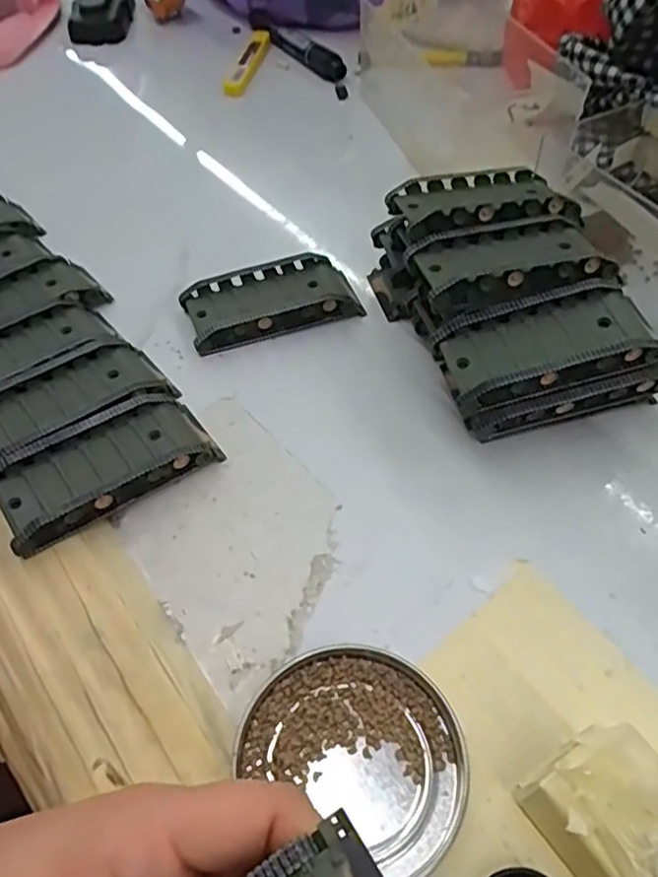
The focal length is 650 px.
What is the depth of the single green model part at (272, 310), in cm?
37.0
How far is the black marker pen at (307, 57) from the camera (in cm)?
56.3
